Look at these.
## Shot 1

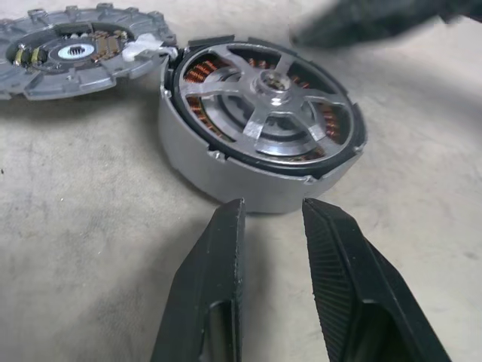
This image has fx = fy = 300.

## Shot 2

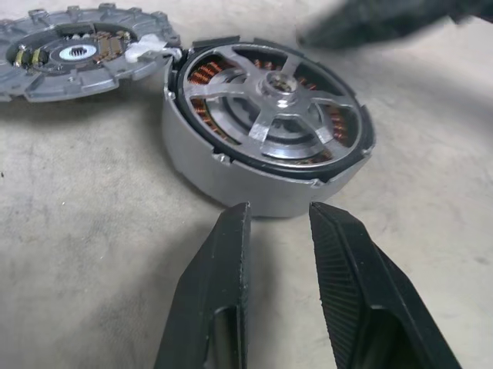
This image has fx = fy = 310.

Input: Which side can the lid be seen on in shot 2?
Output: left
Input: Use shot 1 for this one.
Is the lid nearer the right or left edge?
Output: left
